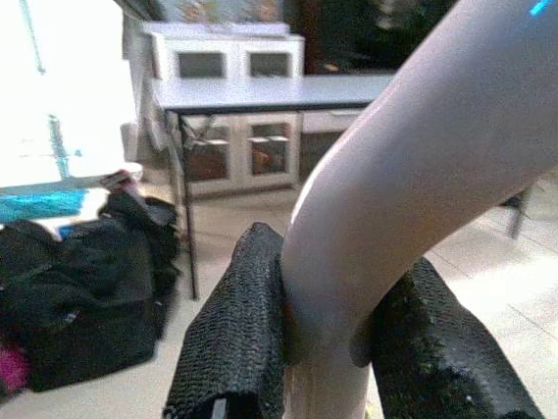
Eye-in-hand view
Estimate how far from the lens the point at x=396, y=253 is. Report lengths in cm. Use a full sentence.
The picture puts the point at x=396, y=253 at a depth of 6.1 cm.
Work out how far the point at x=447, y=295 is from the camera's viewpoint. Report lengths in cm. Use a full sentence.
The picture puts the point at x=447, y=295 at a depth of 6.7 cm.
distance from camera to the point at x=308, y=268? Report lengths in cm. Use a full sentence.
The z-distance from the camera to the point at x=308, y=268 is 6.6 cm.
